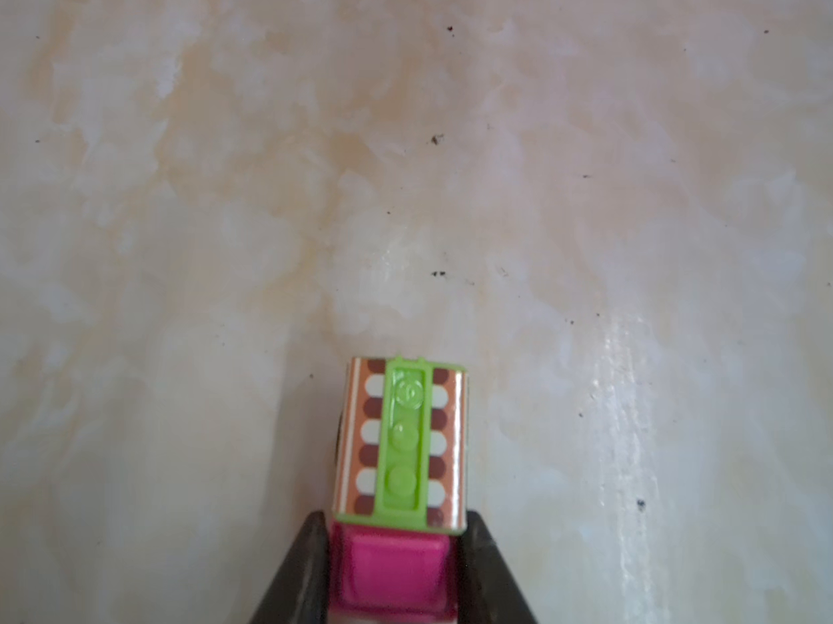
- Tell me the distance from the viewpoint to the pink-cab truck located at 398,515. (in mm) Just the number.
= 81
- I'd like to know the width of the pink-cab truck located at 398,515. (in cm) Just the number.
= 2.4
